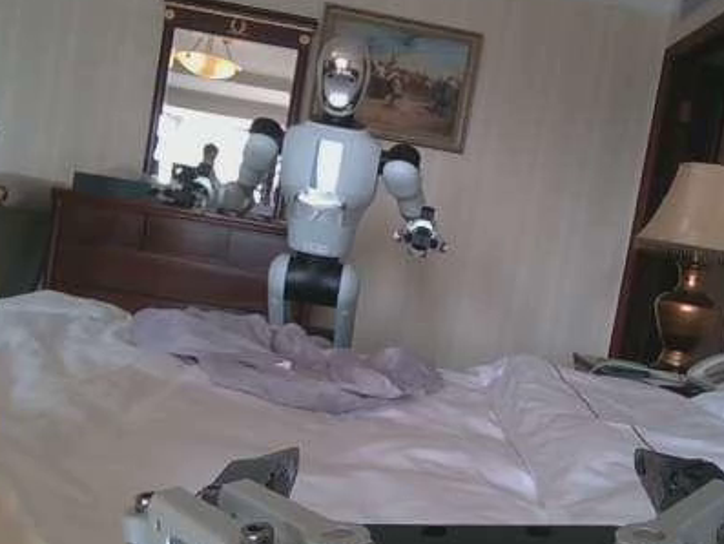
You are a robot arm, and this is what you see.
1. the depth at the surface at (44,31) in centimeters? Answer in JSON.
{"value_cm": 359}
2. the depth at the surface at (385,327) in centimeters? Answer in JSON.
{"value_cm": 369}
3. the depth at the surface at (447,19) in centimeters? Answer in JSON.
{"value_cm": 361}
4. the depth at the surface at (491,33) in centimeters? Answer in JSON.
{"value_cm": 361}
